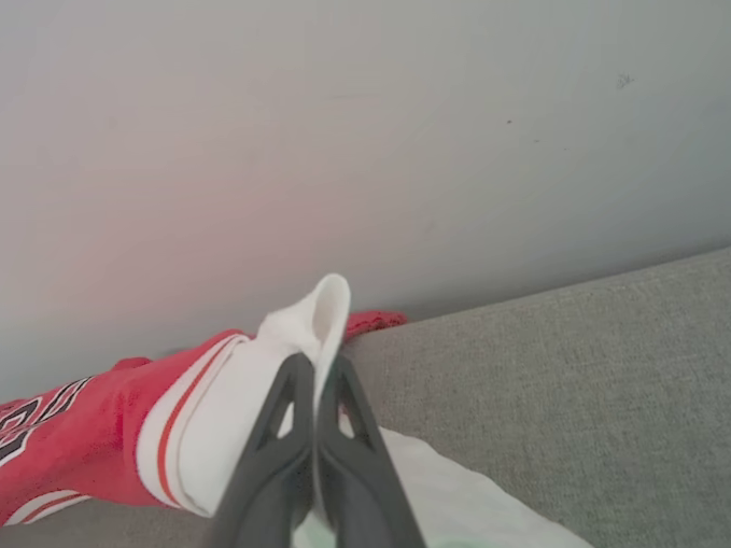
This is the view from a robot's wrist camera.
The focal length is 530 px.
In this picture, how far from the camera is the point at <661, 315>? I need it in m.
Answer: 0.190 m
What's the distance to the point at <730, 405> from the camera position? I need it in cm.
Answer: 16.0 cm
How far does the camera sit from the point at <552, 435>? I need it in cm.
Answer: 17.7 cm
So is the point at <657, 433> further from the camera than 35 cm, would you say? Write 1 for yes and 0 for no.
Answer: 0
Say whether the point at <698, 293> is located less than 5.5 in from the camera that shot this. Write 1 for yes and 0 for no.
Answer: 0
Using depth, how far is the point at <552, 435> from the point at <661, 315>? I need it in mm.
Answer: 57 mm
